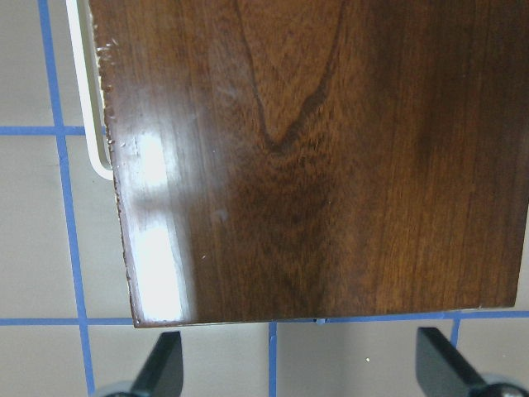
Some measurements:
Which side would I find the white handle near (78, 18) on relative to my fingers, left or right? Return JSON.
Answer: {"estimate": "left"}
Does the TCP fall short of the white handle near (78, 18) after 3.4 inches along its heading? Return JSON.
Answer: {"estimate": true}
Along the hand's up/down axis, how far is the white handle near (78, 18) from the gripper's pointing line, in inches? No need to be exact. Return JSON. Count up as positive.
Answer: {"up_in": 7}
